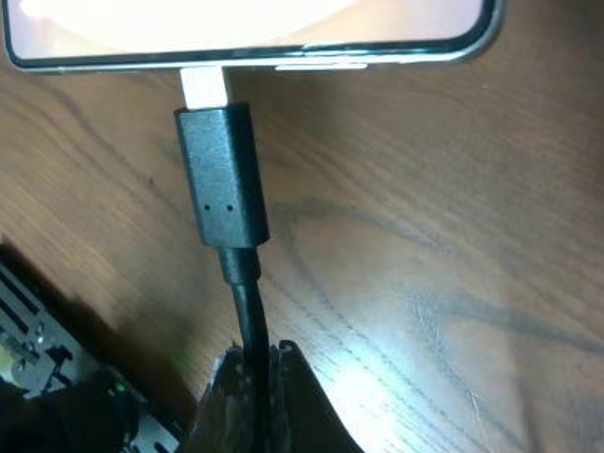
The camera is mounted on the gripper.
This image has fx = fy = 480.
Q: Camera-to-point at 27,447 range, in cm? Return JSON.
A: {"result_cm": 26.2}
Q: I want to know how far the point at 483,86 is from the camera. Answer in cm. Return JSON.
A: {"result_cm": 29.9}
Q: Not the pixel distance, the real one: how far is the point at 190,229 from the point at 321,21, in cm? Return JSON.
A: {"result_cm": 31.7}
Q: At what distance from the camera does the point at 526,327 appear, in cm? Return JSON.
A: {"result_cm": 28.6}
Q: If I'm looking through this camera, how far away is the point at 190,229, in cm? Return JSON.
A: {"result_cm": 36.3}
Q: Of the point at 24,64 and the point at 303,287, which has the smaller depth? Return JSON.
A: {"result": "point at 24,64"}
